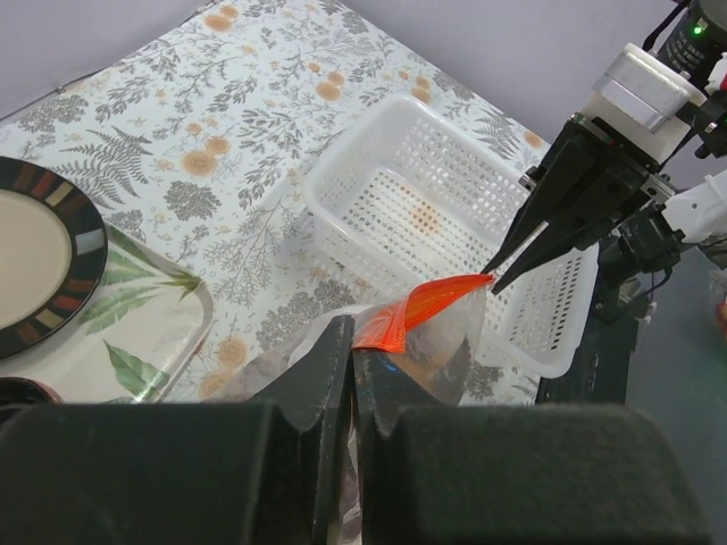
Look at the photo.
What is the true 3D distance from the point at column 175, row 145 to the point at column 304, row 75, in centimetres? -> Roughly 26.1 centimetres
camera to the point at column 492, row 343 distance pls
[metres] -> Roughly 0.459 metres
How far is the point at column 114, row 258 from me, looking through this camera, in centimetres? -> Roughly 45.7 centimetres
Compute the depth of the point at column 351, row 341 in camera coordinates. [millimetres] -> Roughly 121 millimetres
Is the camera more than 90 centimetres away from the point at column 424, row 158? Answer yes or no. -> No
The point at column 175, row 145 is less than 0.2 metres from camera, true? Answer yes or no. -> No
